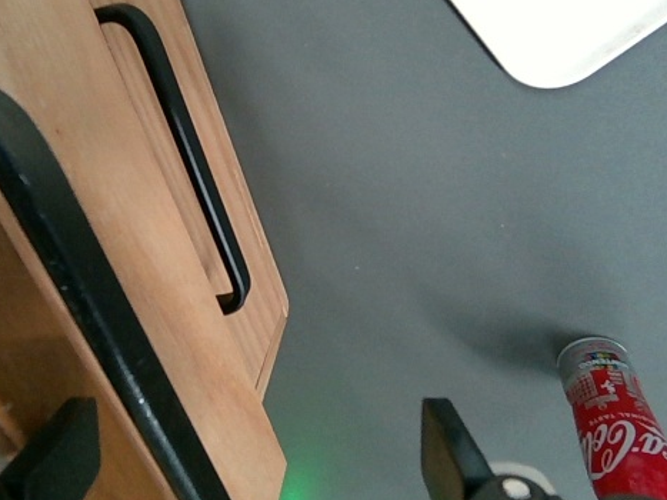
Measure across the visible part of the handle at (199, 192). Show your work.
Physical size ≈ 16.4 cm
Edges: (118, 4), (245, 298)
Size in pixels = sqrt((245 - 118)^2 + (298 - 4)^2) = 320 px
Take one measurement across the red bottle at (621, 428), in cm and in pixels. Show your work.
Physical size ≈ 5.3 cm
Edges: (581, 447), (653, 415)
Size in pixels = sqrt((653 - 581)^2 + (447 - 415)^2) = 79 px
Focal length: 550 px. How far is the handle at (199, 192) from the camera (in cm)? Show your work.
Depth = focal length * physical size / size in pixels = 550 * 16.4 / 320 = 28.2 cm
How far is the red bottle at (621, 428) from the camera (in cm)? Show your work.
Depth = focal length * physical size / size in pixels = 550 * 5.3 / 79 = 36.9 cm
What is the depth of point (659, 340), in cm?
42.0
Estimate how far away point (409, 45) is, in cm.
35.2
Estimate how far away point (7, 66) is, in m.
0.163
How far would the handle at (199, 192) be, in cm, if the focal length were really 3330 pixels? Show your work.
Depth = focal length * physical size / size in pixels = 3330 * 16.4 / 320 = 170.7 cm
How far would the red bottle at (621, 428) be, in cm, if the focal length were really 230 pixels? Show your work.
Depth = focal length * physical size / size in pixels = 230 * 5.3 / 79 = 15.4 cm
